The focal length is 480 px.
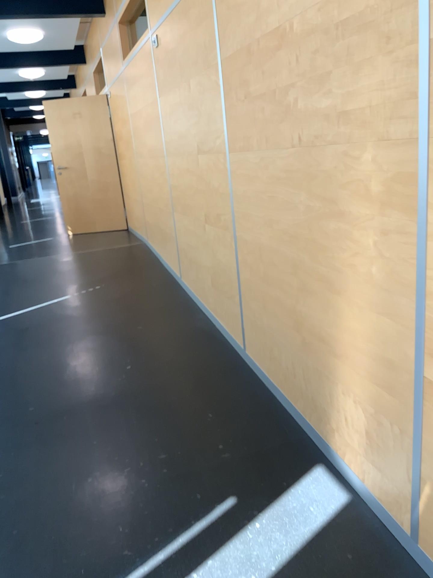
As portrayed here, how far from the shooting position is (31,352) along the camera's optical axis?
3.56 m

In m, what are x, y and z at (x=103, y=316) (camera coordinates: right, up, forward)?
(-0.95, -0.28, 4.11)

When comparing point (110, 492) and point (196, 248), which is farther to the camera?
point (196, 248)

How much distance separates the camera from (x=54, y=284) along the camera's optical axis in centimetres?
493

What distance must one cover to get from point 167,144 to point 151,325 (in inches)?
62.3

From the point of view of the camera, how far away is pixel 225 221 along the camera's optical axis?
3.12 m

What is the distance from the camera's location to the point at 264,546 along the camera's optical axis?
1.86 metres

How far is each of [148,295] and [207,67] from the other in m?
2.19

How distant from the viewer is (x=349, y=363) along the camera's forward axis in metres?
1.97

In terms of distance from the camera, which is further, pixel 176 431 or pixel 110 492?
pixel 176 431

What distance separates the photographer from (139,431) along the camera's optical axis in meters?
2.59

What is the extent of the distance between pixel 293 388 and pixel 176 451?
0.69 m

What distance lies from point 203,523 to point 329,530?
505 mm

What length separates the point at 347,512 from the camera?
6.52 feet

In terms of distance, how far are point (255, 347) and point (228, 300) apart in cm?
47

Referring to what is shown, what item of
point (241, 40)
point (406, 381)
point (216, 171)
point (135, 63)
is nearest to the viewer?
point (406, 381)

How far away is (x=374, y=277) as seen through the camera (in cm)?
172

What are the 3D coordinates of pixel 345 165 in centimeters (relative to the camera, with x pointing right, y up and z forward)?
(47, 43, 176)

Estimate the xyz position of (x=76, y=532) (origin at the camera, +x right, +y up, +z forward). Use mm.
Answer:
(-569, -1025, 1984)

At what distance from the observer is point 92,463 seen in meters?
2.37

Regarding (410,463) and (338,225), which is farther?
(338,225)

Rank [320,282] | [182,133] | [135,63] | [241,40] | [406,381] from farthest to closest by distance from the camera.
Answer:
[135,63] → [182,133] → [241,40] → [320,282] → [406,381]

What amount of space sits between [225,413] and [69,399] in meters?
0.96
